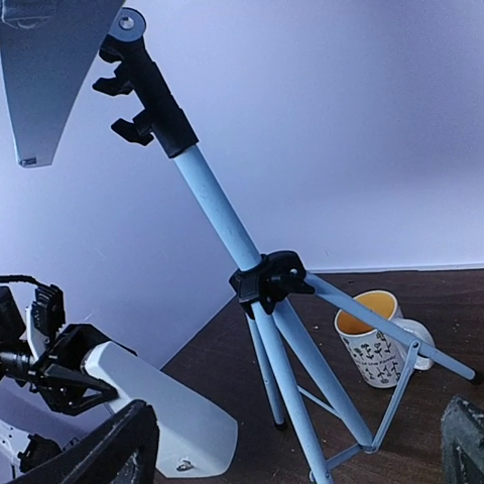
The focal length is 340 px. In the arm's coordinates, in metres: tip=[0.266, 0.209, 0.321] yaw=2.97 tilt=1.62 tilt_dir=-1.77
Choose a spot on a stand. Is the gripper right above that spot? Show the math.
Stand: at (263, 281)
Where the gripper would land: below the picture
Gap right in the picture ≈ -0.033 m
Gap up in the picture ≈ 0.149 m
Picture right, in the arm's axes = (cos(yaw), sin(yaw)) = (cos(2.97), sin(2.97)) = (-0.985, 0.171)
Picture up, in the arm's axes = (-sin(yaw), cos(yaw)) = (-0.171, -0.985)
Move = gap right × picture right + gap up × picture up = -0.033 × (-0.985, 0.171) + 0.149 × (-0.171, -0.985) = (0.007, -0.152) m
New position = tip + move = (0.266, 0.209) + (0.007, -0.152) = (0.273, 0.057) m
Length of the move = √(0.007² + (-0.152)²) = 0.152 m
Lined up (within 0.02 m)? 0.152 ≥ 0.02, so no
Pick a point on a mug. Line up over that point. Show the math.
Mug: at (378, 355)
Where the gripper would land: below the picture
Gap right in the picture ≈ 0.007 m
Gap up in the picture ≈ 0.267 m
Picture right, in the arm's axes = (cos(yaw), sin(yaw)) = (cos(2.97), sin(2.97)) = (-0.985, 0.171)
Picture up, in the arm's axes = (-sin(yaw), cos(yaw)) = (-0.171, -0.985)
Move = gap right × picture right + gap up × picture up = 0.007 × (-0.985, 0.171) + 0.267 × (-0.171, -0.985) = (-0.053, -0.262) m
New position = tip + move = (0.266, 0.209) + (-0.053, -0.262) = (0.213, -0.053) m
Length of the move = √((-0.053)² + (-0.262)²) = 0.267 m
Lined up before moving (within 0.02 m)? 0.267 ≥ 0.02, so no
